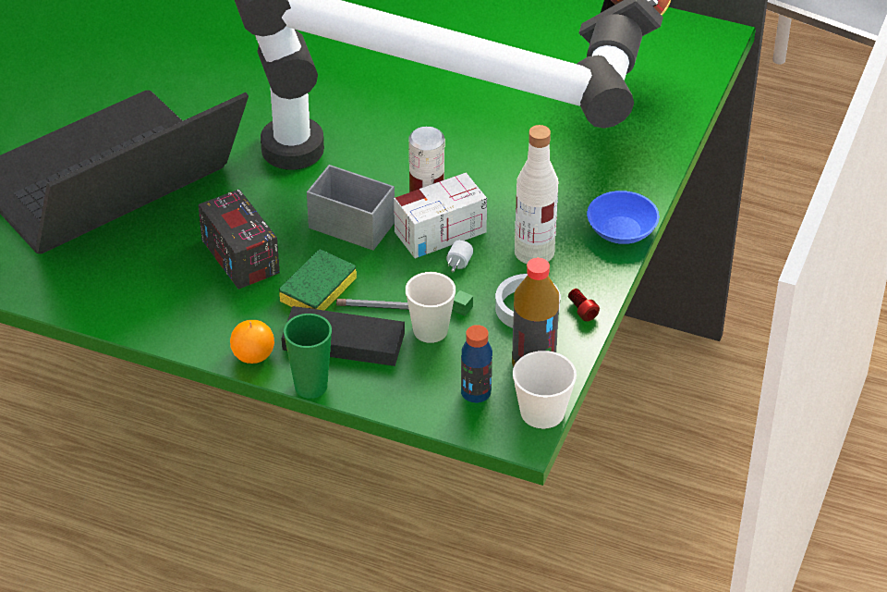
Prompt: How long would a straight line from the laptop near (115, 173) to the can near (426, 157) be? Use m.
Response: 0.46 m

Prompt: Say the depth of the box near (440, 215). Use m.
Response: 3.11 m

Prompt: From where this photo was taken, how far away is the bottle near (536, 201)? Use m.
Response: 3.05 m

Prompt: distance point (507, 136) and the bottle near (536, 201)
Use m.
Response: 0.32 m

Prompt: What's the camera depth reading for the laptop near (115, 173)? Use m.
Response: 3.06 m

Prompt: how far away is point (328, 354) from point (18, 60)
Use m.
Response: 0.92 m

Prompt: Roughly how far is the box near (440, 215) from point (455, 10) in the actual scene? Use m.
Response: 0.59 m

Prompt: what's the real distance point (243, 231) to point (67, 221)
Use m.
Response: 0.26 m

